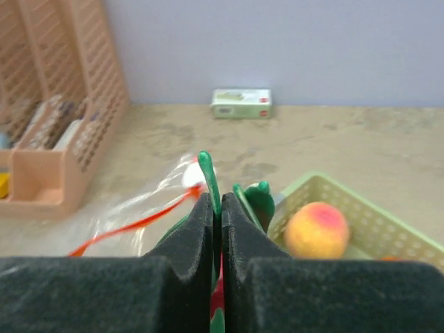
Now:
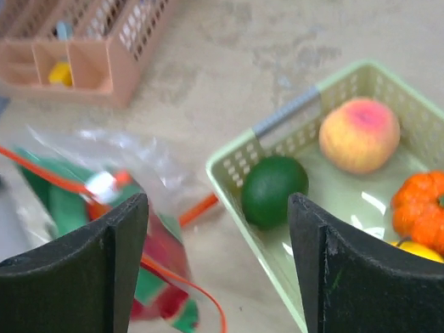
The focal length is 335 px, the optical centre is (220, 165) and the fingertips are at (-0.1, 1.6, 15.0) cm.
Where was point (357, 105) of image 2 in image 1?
[316, 208]
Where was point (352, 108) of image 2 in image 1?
[312, 210]
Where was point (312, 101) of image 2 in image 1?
[280, 206]
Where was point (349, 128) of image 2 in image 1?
[315, 227]
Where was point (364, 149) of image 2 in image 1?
[330, 243]
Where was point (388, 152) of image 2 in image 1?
[345, 244]
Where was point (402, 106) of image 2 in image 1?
[347, 207]
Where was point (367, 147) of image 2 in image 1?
[332, 241]
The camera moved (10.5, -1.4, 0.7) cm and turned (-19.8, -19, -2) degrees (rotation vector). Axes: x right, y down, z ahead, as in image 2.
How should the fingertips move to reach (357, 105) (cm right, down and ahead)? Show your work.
Match in image 1: (316, 208)
Lens distortion: small
Corrected for the turn = (316, 208) rotated by (19.8, 19, 2) degrees = (458, 93)
Parallax in x = 458 - 357 = 101 px
Pixels from centre = 458 - 220 = 238 px
Depth = (focal length * move right - pixels from centre * move ahead) / parallax = (335 * 10.5 - 238 * 0.7) / 101 = (3517.5 - 166.6) / 101 = 3350.9 / 101 = 33.2 cm
Right of the camera = (x - centre x) * depth / focal length = (357 - 220) * 33.2 / 335 = 13.6 cm
Down from the camera = (y - centre y) * depth / focal length = (105 - 165) * 33.2 / 335 = -5.9 cm
Offset = (right, down, depth) - fingertips = (13.6, -5.9, 33.2) - (-0.1, 1.6, 15.0) = (13.7, -7.5, 18.2) cm
Between the fingers? no
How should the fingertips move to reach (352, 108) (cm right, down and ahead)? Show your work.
Match in image 1: (312, 210)
Lens distortion: small
Corrected for the turn = (312, 210) rotated by (19.8, 19, 2) degrees = (452, 95)
Parallax in x = 452 - 352 = 100 px
Pixels from centre = 452 - 220 = 232 px
Depth = (focal length * move right - pixels from centre * move ahead) / parallax = (335 * 10.5 - 232 * 0.7) / 100 = (3517.5 - 162.4) / 100 = 3355.1 / 100 = 33.6 cm
Right of the camera ~ 13.4 cm
Down from the camera ~ -5.7 cm
Offset = (right, down, depth) - fingertips = (13.4, -5.7, 33.6) - (-0.1, 1.6, 15.0) = (13.5, -7.3, 18.6) cm
Between the fingers? no
